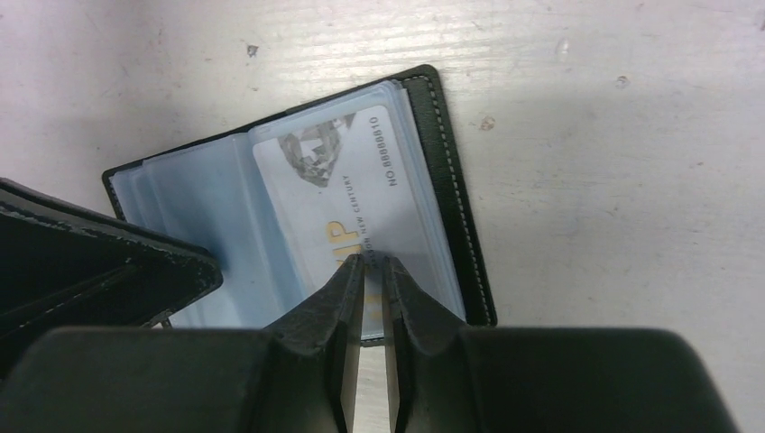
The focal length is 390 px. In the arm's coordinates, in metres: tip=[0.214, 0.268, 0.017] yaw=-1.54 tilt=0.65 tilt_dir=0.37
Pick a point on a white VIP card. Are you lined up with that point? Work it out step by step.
White VIP card: pixel (330, 166)
Spot straight below the gripper: (372, 262)
Gap right in the image ≈ -0.016 m
Gap up in the image ≈ 0.037 m
Image right, in the arm's axes = (cos(yaw), sin(yaw)) = (cos(-1.54), sin(-1.54)) = (0.031, -1.000)
Image up, in the arm's axes = (-sin(yaw), cos(yaw)) = (1.000, 0.031)
Move = gap right · image right + gap up · image up = -0.016 · (0.031, -1.000) + 0.037 · (1.000, 0.031) = (0.037, 0.017) m
Target = tip + move = (0.214, 0.268) + (0.037, 0.017) = (0.251, 0.285) m
Length of the move = √(0.037² + 0.017²) = 0.041 m
Lined up (within 0.02 m)? 0.041 ≥ 0.02, so no
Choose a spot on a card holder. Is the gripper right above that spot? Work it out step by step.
Card holder: pixel (420, 81)
Spot straight below the gripper: (372, 262)
Gap right in the image ≈ 0.015 m
Gap up in the image ≈ 0.066 m
Image right, in the arm's axes = (cos(yaw), sin(yaw)) = (cos(-1.54), sin(-1.54)) = (0.031, -1.000)
Image up, in the arm's axes = (-sin(yaw), cos(yaw)) = (1.000, 0.031)
Move = gap right · image right + gap up · image up = 0.015 · (0.031, -1.000) + 0.066 · (1.000, 0.031) = (0.066, -0.013) m
Target = tip + move = (0.214, 0.268) + (0.066, -0.013) = (0.280, 0.255) m
Length of the move = √(0.066² + (-0.013)²) = 0.067 m
Lined up (within 0.02 m)? 0.067 ≥ 0.02, so no
